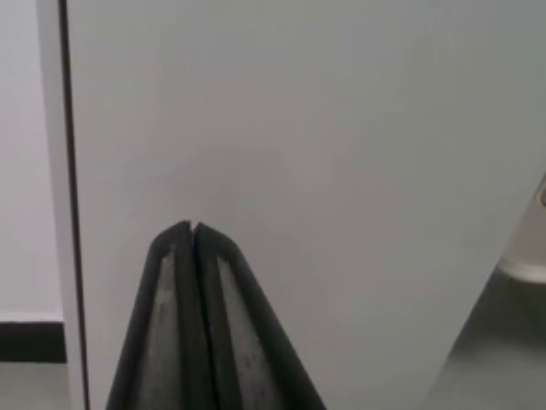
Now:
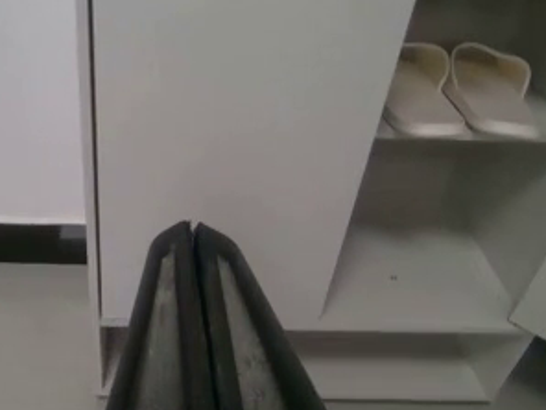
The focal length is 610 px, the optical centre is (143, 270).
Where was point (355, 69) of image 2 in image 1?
[456, 220]
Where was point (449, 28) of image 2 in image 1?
hidden
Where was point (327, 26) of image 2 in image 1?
[422, 167]
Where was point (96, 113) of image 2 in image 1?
[73, 282]
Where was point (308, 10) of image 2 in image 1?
[396, 146]
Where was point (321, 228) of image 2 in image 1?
[386, 399]
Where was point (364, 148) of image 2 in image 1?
[456, 313]
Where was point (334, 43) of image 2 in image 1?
[430, 188]
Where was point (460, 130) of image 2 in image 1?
out of view
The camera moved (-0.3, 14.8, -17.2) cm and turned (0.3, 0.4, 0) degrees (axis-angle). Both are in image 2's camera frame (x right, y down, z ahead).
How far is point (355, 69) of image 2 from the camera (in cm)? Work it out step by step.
In image 1: (456, 220)
Lens distortion: small
Corrected for the turn = (456, 220) rotated by (-0.3, -0.4, 0) degrees = (451, 223)
Disparity in y = 223 - 69 = 154 px
Pixels from centre = 223 - 270 = -47 px
Depth = (focal length * move down - pixels from centre * move ahead) / disparity = (610 * 14.8 - (-47) * (-17.2)) / 154 = (9028 - 808.4) / 154 = 8219.6 / 154 = 53.4 cm
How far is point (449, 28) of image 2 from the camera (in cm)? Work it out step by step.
In image 1: hidden, so can't triangulate
Depth ≈ 79.6 cm
